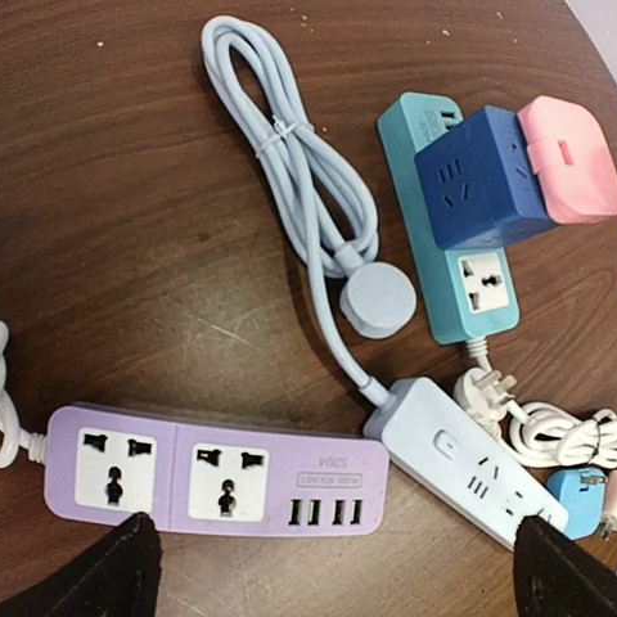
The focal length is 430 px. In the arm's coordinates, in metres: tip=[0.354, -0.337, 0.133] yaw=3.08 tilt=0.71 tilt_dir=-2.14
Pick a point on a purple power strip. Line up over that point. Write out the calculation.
Purple power strip: at (202, 478)
Spot straight below the gripper: (253, 478)
Gap right in the image: about -0.022 m
Gap up in the image: about 0.000 m
Image right, in the arm's axes = (cos(yaw), sin(yaw)) = (cos(3.08), sin(3.08)) = (-0.998, 0.062)
Image up, in the arm's axes = (-sin(yaw), cos(yaw)) = (-0.062, -0.998)
Move = gap right * image right + gap up * image up = -0.022 * (-0.998, 0.062) + 0.000 * (-0.062, -0.998) = (0.022, -0.001) m
New position = tip + move = (0.354, -0.337) + (0.022, -0.001) = (0.376, -0.338) m
Distance to move = sqrt(0.022^2 + (-0.001)^2) = 0.022 m
Already lined up (within 0.02 m)? 0.022 >= 0.02, so no
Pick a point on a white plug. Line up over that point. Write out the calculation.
White plug: at (377, 301)
Spot straight below the gripper: (253, 478)
Gap right in the image: about 0.058 m
Gap up in the image: about 0.083 m
Image right, in the arm's axes = (cos(yaw), sin(yaw)) = (cos(3.08), sin(3.08)) = (-0.998, 0.062)
Image up, in the arm's axes = (-sin(yaw), cos(yaw)) = (-0.062, -0.998)
Move = gap right * image right + gap up * image up = 0.058 * (-0.998, 0.062) + 0.083 * (-0.062, -0.998) = (-0.063, -0.079) m
New position = tip + move = (0.354, -0.337) + (-0.063, -0.079) = (0.291, -0.416) m
Distance to move = sqrt((-0.063)^2 + (-0.079)^2) = 0.101 m
Already lined up (within 0.02 m)? 0.101 >= 0.02, so no
